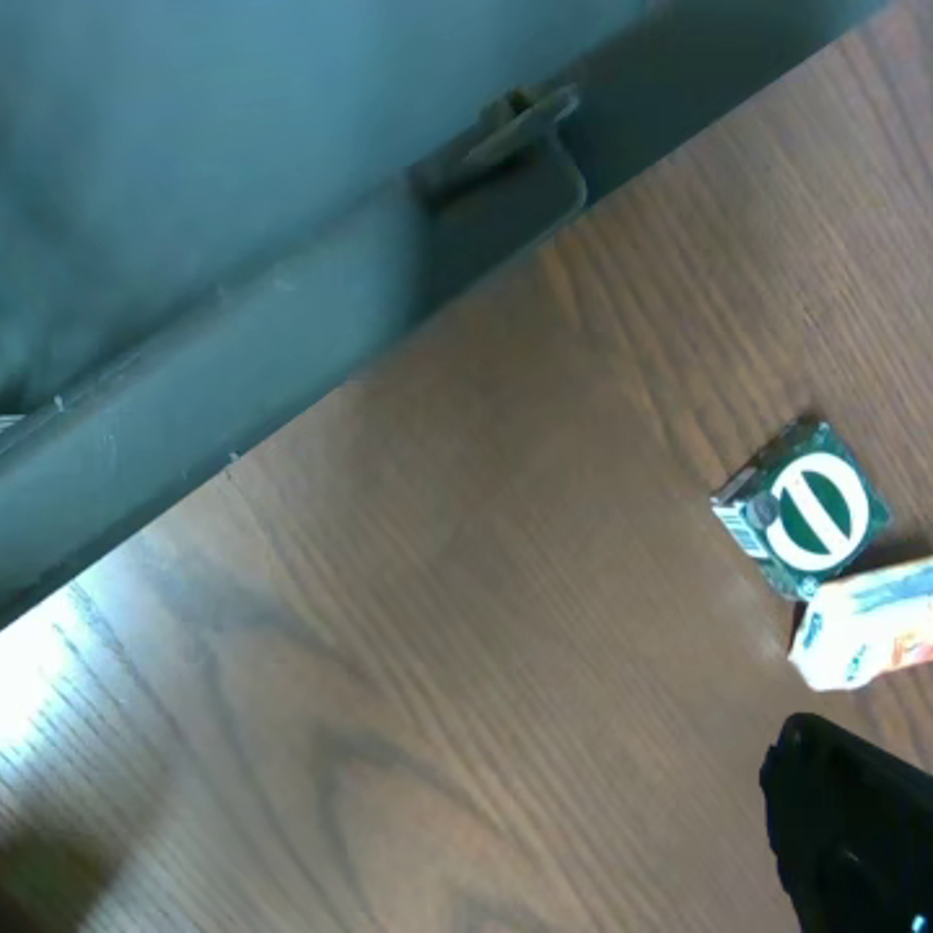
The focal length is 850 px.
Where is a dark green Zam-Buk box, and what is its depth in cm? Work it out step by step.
Pixel: (799, 506)
Edge pixels: (756, 453), (848, 562)
Size in the image = sqrt((848 - 756)^2 + (562 - 453)^2) = 143 px
True size: about 6.7 cm
Depth = focal length * true size / size in the image = 850 * 6.7 / 143 = 39.8 cm
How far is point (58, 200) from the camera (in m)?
0.349
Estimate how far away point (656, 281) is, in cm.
40.3
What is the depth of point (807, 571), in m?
0.401
